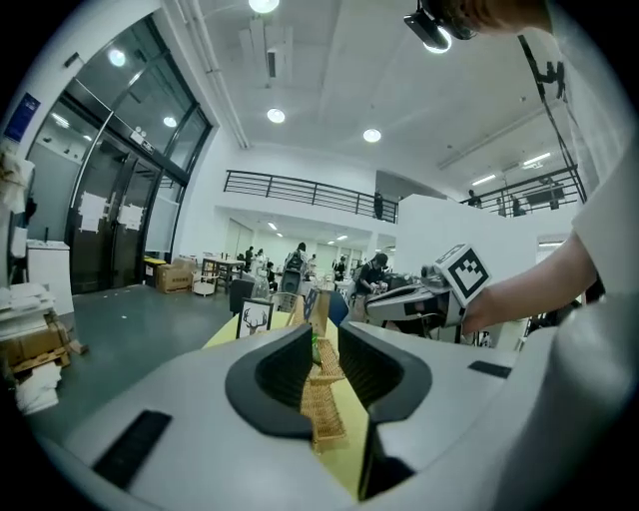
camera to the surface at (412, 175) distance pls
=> ~16.2 ft
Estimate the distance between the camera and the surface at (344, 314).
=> ~5.3 ft
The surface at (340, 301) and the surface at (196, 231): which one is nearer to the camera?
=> The surface at (340, 301)
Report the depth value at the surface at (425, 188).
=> ~17.4 ft
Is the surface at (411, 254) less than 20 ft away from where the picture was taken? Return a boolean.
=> True
